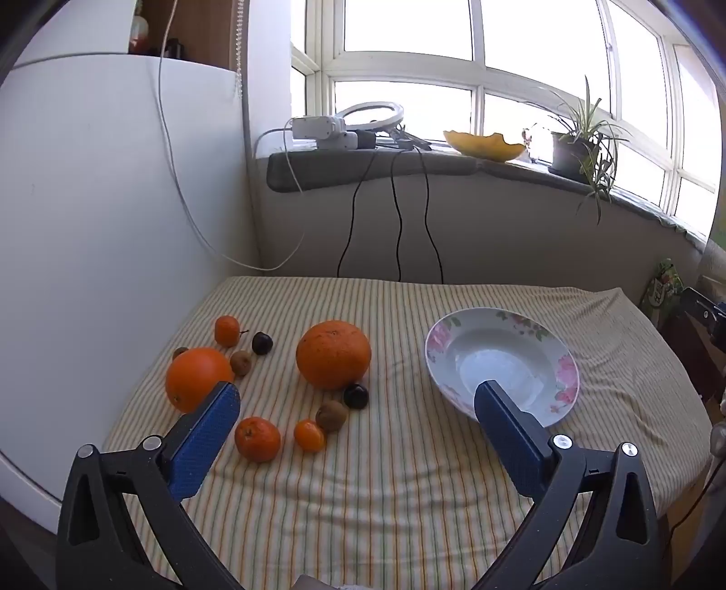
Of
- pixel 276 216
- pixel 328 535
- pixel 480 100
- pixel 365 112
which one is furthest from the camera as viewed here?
pixel 480 100

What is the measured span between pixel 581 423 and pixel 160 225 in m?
0.558

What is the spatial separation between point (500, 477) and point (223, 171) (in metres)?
0.584

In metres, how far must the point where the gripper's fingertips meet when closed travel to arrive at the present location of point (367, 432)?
0.126

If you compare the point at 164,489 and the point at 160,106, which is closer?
the point at 164,489

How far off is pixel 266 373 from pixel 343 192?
378mm

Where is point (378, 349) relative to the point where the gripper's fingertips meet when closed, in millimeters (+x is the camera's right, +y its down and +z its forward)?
(24, 21, 190)

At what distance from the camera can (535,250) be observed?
0.540 meters

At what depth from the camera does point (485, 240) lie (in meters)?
0.544

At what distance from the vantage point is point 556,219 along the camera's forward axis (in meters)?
0.495

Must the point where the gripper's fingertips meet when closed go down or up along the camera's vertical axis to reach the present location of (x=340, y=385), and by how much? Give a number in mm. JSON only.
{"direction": "down", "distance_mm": 44}

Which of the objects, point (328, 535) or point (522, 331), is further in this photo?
point (522, 331)

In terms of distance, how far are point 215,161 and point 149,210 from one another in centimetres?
18.1

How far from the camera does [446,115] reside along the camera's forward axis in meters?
1.042

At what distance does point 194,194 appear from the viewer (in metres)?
0.358

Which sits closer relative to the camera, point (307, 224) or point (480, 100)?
point (307, 224)

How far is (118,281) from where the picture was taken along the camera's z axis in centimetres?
22.9

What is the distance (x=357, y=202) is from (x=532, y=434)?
51.8 cm

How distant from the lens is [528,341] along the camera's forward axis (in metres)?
0.293

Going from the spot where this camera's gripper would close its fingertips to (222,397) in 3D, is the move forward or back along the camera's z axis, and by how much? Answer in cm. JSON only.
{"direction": "back", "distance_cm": 4.2}

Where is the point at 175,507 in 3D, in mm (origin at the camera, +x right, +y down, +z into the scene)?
(-41, 46, 39)

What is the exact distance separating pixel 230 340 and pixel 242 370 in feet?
0.179

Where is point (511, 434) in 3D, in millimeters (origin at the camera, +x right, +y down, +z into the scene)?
(47, 40, 68)

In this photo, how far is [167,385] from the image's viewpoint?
0.202 m

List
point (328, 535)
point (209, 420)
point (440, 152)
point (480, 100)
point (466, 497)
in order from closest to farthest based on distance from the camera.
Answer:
point (209, 420), point (328, 535), point (466, 497), point (440, 152), point (480, 100)

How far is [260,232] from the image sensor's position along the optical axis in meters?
0.588

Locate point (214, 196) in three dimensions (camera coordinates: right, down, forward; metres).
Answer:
(-0.247, -0.182, 0.414)
